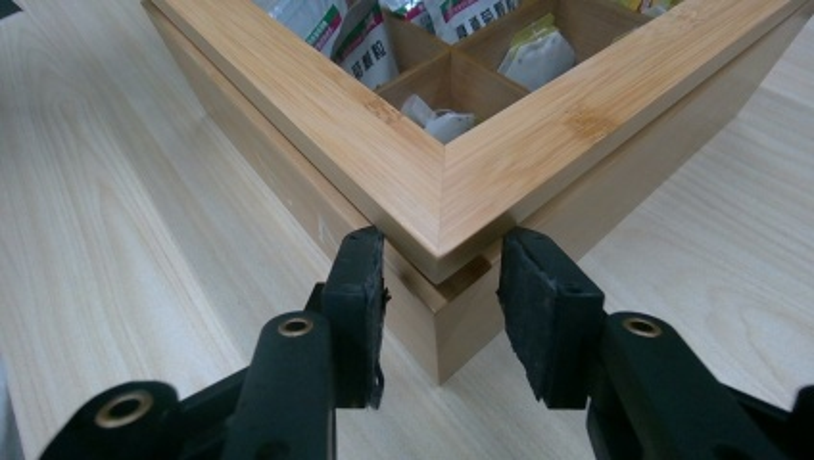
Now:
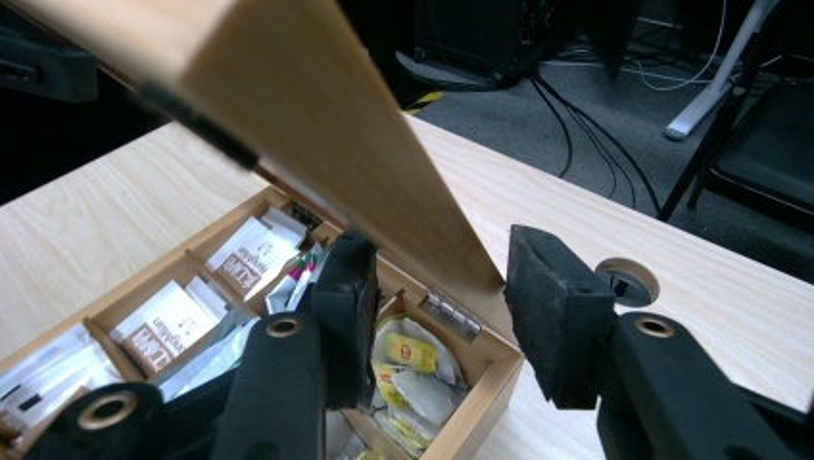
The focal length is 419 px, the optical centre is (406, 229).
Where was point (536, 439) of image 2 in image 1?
[777, 144]
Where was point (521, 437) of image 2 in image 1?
[756, 142]
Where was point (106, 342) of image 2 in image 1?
out of view
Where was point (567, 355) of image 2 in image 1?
on the gripper
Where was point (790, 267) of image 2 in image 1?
out of view
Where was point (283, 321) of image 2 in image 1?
on the gripper
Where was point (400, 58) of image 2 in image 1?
out of view
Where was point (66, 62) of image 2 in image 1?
out of view
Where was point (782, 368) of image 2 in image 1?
out of view
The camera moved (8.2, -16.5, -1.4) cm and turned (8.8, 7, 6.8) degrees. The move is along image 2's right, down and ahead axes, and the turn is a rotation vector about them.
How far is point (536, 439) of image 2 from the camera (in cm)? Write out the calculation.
Same point in image 1: (777, 144)
Lens distortion: small
With the camera's turn undone = (777, 144) rotated by (-8.8, -7, -6.8) degrees = (680, 179)
Parallax in y = 179 − 439 = -260 px
Pixels from centre = 179 − 229 = -50 px
Depth = (focal length × move down − pixels from centre × move ahead) ÷ parallax = (419 × (-16.5) − (-50) × (-1.4)) ÷ (-260) = (-6913.5 − 70) ÷ (-260) = -6983.5 ÷ (-260) = 26.9 cm
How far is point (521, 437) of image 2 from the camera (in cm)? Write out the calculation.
Same point in image 1: (756, 142)
Lens distortion: small
With the camera's turn undone = (756, 142) rotated by (-8.8, -7, -6.8) degrees = (662, 179)
Parallax in y = 179 − 437 = -258 px
Pixels from centre = 179 − 229 = -50 px
Depth = (focal length × move down − pixels from centre × move ahead) ÷ parallax = (419 × (-16.5) − (-50) × (-1.4)) ÷ (-258) = (-6913.5 − 70) ÷ (-258) = -6983.5 ÷ (-258) = 27.1 cm
